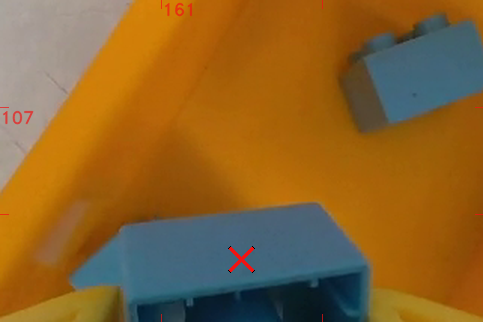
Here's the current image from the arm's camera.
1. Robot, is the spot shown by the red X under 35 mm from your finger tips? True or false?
true
